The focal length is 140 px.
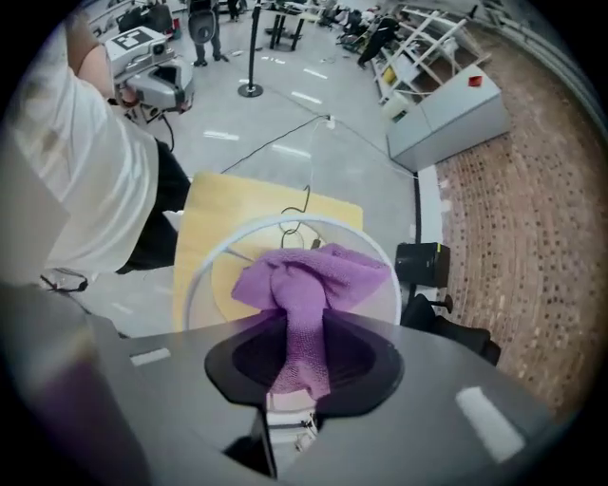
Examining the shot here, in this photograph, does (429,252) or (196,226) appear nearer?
(196,226)

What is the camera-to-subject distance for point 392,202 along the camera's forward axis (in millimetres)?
1551

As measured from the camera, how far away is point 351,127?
4.837 ft

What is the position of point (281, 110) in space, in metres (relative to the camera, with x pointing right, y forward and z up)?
(-0.260, 1.228, 1.390)

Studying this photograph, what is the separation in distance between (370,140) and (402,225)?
3.782ft

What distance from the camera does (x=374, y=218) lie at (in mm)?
1447

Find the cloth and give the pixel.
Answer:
(310,280)

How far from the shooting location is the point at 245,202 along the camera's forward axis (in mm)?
408

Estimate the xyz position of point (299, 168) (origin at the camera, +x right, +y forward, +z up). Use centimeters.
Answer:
(-5.6, 123.8, 65.2)

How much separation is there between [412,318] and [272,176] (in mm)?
1670

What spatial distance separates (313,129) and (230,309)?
1705 mm

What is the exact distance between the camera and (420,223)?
1597 millimetres

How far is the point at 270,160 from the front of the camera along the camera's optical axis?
3.822 ft

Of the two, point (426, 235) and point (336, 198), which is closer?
point (336, 198)

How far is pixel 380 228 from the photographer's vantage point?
146.1 centimetres

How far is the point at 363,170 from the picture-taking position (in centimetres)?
145.5

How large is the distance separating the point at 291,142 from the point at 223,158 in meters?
0.641

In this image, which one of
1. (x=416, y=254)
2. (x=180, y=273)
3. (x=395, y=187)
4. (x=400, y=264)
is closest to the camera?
(x=180, y=273)
